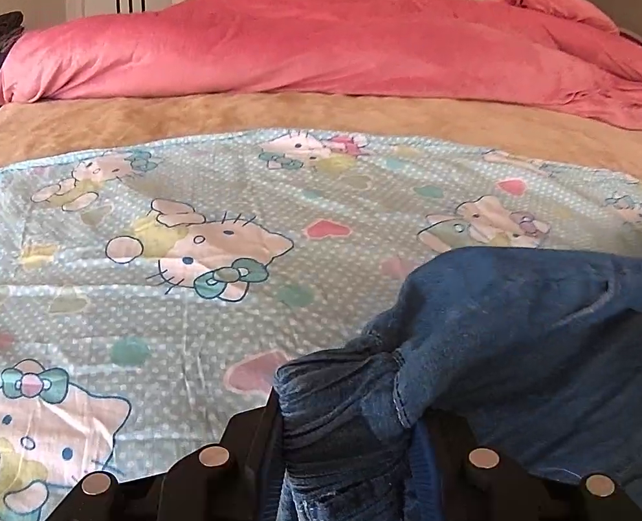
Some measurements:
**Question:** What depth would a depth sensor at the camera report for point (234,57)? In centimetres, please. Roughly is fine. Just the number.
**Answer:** 49

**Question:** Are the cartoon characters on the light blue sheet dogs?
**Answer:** No, they're cartoon cats.

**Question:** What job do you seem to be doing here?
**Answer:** Handling or folding a denim garment.

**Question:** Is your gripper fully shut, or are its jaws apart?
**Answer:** Its jaws are apart.

